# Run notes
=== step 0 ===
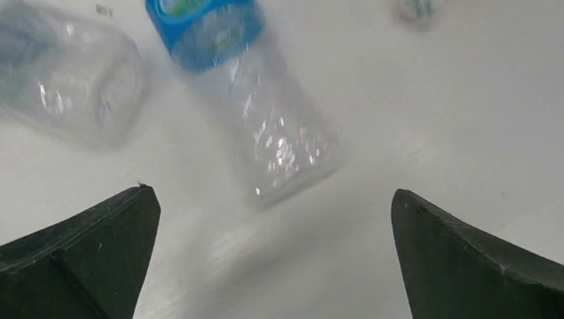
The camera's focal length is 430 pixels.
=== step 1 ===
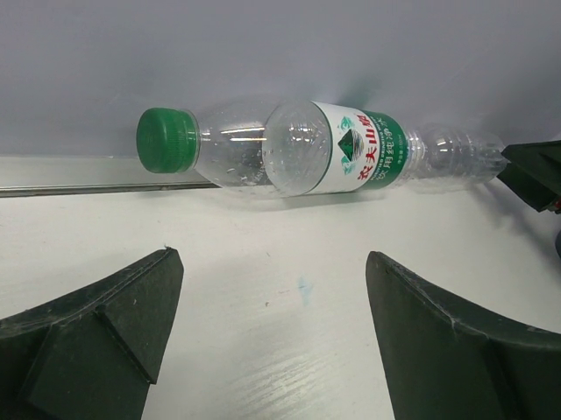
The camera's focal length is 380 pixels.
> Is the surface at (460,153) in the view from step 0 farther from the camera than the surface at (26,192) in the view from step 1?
Yes
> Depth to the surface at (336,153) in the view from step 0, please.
28.5 cm
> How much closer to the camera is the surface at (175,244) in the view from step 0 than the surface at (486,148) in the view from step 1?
16.4 cm
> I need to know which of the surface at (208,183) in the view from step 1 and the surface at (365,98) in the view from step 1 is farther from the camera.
The surface at (365,98) in the view from step 1
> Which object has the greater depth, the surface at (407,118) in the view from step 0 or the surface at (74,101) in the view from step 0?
The surface at (407,118) in the view from step 0
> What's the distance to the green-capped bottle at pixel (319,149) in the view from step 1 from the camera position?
22.6 cm
